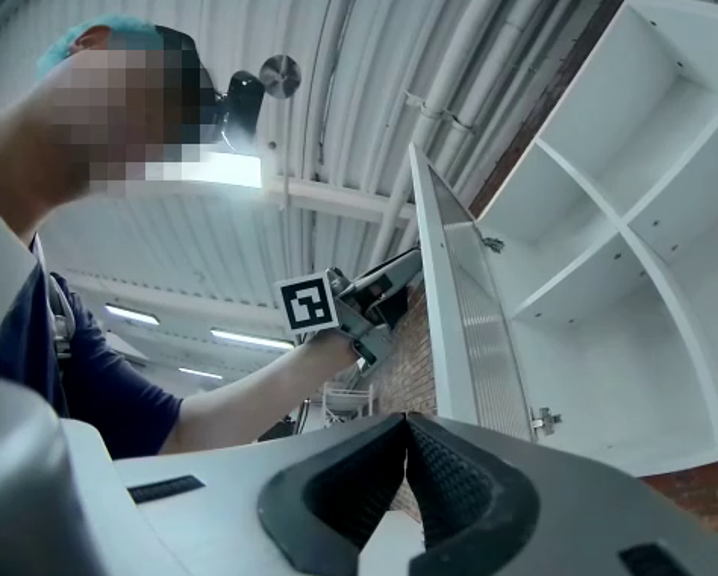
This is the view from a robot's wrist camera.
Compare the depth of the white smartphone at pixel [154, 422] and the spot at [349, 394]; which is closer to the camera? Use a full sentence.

I don't see any white smartphone in this image.

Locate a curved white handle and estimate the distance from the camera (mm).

The camera can't see the curved white handle from here.

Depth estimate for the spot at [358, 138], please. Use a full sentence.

The camera is separated from the spot at [358, 138] by 1343 mm.

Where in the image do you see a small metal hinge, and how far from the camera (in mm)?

[543, 423], 279 mm

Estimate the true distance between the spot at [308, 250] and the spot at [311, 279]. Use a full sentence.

As the crow flies, the spot at [308, 250] to the spot at [311, 279] is 2052 mm.

